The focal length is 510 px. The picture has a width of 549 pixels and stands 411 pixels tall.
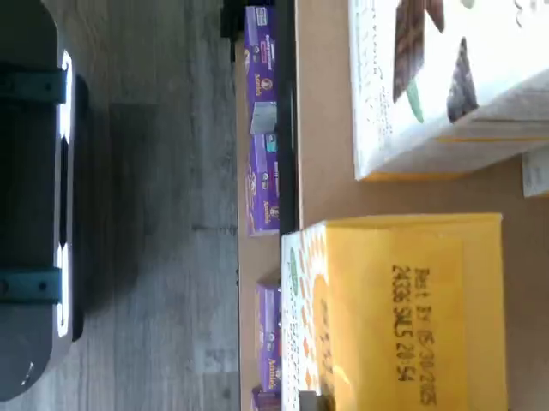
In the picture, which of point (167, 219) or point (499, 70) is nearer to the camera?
point (499, 70)

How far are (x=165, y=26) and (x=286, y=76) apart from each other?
31.20 inches

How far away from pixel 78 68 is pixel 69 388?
587 millimetres

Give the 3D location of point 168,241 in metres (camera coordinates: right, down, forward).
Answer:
(-0.212, 0.051, 0.968)

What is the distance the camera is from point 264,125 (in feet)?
2.876

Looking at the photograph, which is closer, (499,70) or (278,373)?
(499,70)

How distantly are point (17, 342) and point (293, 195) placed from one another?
48.2 cm

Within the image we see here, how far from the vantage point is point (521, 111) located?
0.150 meters

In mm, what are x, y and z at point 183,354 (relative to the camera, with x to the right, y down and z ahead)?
(-181, 255, 950)

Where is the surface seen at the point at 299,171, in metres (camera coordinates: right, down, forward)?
(0.009, -0.023, 0.272)

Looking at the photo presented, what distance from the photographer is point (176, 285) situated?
96.2cm

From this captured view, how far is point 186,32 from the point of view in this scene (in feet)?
3.328

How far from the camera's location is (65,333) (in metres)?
0.668

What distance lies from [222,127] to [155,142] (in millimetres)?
131

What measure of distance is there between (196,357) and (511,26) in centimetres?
90.6

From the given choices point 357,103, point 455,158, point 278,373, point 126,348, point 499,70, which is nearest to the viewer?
point 499,70

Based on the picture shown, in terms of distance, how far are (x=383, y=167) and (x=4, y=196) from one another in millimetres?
540

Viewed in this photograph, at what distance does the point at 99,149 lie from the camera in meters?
0.970

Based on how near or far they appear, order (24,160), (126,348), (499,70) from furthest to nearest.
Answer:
(126,348) → (24,160) → (499,70)

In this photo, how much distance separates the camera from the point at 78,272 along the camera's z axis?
2.774 feet

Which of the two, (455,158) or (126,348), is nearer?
(455,158)

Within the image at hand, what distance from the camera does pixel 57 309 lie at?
2.074ft

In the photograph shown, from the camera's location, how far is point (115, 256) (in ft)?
3.128
